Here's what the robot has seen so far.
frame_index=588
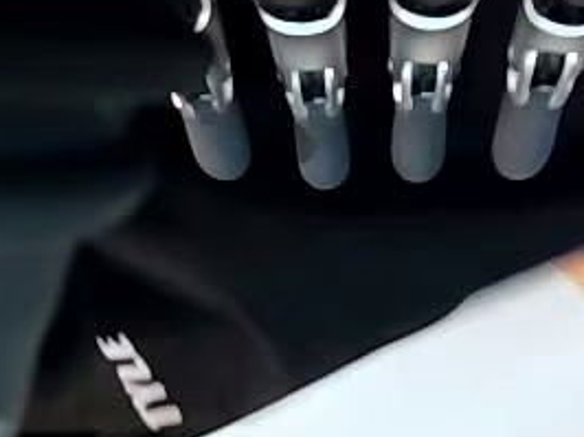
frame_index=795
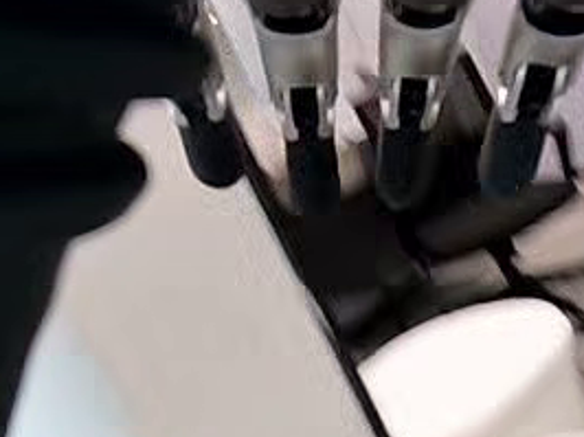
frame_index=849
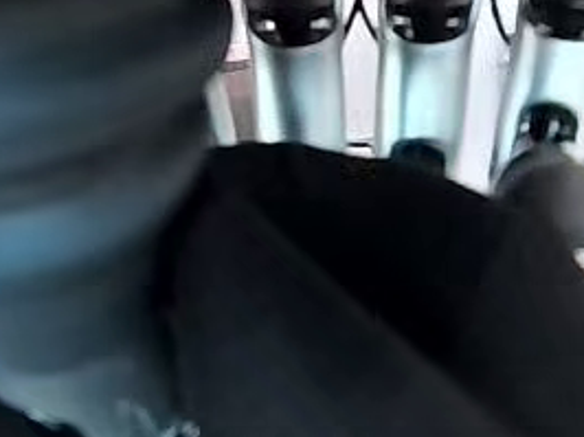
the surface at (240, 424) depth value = 7.2 cm
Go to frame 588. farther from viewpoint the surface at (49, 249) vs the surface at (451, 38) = The surface at (451, 38)
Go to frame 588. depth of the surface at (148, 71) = 7.1 cm
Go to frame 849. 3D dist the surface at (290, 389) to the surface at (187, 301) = 1.8 cm
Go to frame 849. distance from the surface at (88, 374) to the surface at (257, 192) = 3.0 cm
